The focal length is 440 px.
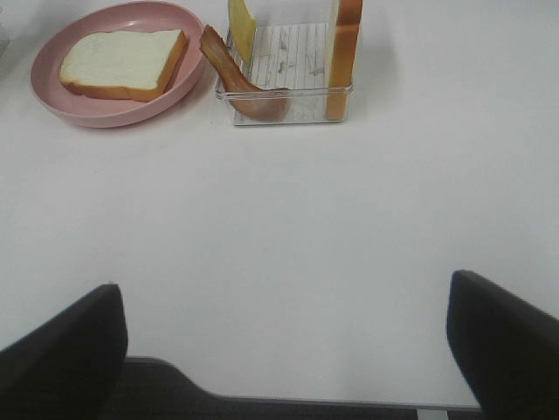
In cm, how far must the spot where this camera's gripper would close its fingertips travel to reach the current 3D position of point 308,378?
21.6

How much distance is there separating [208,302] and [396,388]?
153 millimetres

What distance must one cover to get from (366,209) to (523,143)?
161 millimetres

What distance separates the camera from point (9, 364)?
0.080 metres

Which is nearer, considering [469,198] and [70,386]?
[70,386]

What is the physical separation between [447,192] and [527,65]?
0.190 metres

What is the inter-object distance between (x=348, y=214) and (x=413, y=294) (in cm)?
8.6

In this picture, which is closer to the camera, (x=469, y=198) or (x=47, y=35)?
(x=469, y=198)

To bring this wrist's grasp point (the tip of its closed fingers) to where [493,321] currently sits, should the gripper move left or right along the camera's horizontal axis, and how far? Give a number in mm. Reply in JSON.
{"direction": "right", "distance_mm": 47}

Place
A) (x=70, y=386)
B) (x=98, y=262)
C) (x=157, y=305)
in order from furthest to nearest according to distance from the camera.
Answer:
(x=98, y=262) → (x=157, y=305) → (x=70, y=386)

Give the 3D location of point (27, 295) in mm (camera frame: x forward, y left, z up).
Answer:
(371, 212, -85)

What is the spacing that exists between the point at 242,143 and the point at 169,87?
0.124 meters

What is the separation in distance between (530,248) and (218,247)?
25.2 cm

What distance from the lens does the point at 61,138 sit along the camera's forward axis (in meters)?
0.475

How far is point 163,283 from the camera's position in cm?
36.4

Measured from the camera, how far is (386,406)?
30.0 centimetres

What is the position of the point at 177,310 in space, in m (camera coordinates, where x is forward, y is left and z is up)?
(0.350, 0.082, -0.092)

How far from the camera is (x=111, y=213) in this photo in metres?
0.410

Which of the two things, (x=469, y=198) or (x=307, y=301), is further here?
(x=469, y=198)

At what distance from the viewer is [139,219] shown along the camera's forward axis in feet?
1.323

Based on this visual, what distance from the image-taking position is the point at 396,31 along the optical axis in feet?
1.695

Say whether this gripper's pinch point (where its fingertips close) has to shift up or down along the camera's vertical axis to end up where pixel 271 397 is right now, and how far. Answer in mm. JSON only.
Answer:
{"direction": "down", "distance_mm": 111}

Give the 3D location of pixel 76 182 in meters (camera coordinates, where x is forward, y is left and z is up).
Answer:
(0.437, 0.202, 0.012)

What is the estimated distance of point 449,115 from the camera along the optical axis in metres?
0.435

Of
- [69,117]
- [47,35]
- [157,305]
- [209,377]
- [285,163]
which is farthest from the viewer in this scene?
[47,35]

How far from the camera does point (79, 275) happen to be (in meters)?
0.377

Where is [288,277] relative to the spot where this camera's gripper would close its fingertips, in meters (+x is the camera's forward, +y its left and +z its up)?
(0.235, -0.007, -0.037)
